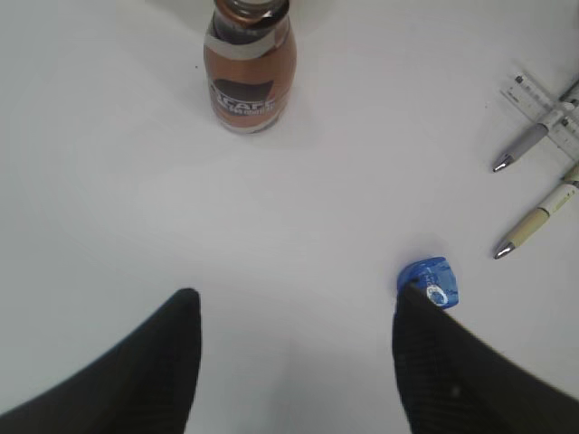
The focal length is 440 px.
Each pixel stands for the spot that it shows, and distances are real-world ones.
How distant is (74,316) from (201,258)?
0.093 metres

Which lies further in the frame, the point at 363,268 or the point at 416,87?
the point at 416,87

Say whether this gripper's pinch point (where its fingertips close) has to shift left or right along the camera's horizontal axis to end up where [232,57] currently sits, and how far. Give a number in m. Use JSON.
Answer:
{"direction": "left", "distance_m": 0.033}

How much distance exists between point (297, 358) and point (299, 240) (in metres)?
0.085

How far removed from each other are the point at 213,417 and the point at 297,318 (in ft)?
0.285

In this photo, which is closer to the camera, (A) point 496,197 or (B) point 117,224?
(B) point 117,224

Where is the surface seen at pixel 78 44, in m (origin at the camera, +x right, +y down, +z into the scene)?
(-0.159, -0.118, 0.337)

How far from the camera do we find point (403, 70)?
1.194ft

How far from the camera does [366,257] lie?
0.337 metres

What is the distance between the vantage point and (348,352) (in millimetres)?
324

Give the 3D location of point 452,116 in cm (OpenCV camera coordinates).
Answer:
(13.2, -7.0, 36.2)

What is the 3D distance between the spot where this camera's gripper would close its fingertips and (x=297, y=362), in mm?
215

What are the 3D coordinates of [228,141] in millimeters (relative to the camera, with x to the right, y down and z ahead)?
(-47, -46, 338)

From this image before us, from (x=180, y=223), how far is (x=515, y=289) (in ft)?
0.852

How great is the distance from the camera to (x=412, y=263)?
1.115ft

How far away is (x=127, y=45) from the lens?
1.118 ft

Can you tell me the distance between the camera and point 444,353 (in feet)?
0.281

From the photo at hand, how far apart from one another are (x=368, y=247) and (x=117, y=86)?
8.84 inches

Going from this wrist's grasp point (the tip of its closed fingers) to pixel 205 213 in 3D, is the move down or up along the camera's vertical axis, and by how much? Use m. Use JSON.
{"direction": "up", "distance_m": 0.023}

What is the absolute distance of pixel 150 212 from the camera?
323mm

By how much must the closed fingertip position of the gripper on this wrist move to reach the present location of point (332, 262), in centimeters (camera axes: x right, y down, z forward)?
(2.9, 1.3, 21.3)

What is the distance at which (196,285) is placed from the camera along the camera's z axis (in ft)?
1.047

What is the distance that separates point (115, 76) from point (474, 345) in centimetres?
32.4

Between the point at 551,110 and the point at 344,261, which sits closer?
the point at 344,261

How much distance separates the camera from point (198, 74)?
34.4 cm
